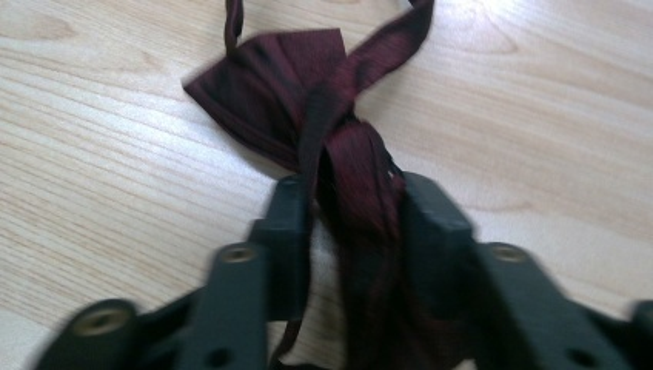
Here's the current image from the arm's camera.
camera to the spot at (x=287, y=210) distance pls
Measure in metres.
0.079 metres
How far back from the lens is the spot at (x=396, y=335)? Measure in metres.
0.087 metres
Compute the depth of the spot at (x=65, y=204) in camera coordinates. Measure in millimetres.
111 millimetres
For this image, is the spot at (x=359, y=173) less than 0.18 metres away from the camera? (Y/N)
Y
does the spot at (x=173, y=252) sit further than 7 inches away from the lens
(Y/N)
N
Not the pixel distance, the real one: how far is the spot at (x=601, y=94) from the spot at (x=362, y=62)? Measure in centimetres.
10.0 centimetres
